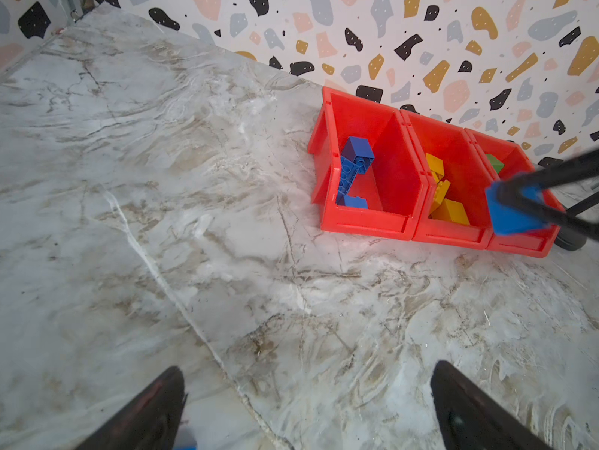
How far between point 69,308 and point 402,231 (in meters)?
0.33

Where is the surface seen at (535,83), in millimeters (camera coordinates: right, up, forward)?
(464, 259, 495)

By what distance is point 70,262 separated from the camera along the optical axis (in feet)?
0.73

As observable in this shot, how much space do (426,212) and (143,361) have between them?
316 millimetres

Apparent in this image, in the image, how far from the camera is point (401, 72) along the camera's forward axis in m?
0.51

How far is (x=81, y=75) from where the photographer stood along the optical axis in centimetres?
34.1

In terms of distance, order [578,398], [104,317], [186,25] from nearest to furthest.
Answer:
[104,317]
[578,398]
[186,25]

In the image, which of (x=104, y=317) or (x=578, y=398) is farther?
(x=578, y=398)

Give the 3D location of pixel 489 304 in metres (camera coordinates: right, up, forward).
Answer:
(0.255, -0.100, 0.325)

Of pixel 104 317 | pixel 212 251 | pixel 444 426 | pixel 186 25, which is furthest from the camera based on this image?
pixel 186 25

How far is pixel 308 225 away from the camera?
1.027 feet

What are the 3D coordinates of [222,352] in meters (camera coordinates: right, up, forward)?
(-0.066, -0.104, 0.216)

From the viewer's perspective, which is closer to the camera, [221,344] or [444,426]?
[444,426]

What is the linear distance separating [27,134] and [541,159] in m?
0.95

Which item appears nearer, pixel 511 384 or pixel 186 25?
pixel 511 384

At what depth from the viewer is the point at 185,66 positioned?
41.2 centimetres

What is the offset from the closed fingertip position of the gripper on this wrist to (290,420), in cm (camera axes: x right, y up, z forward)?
(-0.9, -9.6, 11.0)

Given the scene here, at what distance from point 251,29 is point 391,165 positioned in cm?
34.9

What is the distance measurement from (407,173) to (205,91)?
0.32 meters

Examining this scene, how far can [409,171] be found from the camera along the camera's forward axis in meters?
0.32

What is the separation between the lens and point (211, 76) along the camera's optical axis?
1.371ft

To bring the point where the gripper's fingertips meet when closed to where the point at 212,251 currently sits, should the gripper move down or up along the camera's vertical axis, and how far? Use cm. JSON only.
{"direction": "up", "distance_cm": 2.9}

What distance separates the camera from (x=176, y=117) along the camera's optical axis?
1.143ft

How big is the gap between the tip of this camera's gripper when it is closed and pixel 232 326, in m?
0.15

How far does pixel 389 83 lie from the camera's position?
52.1 cm

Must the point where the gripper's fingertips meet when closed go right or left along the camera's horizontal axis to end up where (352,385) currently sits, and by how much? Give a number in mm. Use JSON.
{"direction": "right", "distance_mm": 48}

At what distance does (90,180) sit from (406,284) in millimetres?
368
